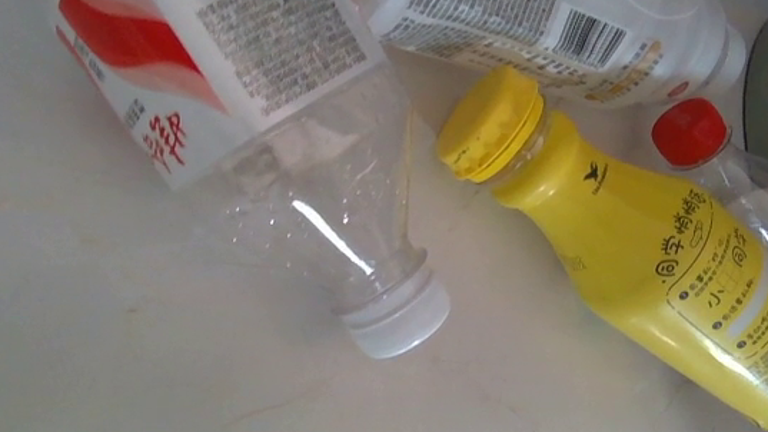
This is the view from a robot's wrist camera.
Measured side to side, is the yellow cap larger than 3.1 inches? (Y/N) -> N
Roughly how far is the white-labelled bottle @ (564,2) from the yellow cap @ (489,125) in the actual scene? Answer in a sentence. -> The direct distance between the white-labelled bottle and the yellow cap works out to 1.8 inches.
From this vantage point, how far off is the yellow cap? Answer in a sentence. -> The camera is separated from the yellow cap by 7.5 inches.
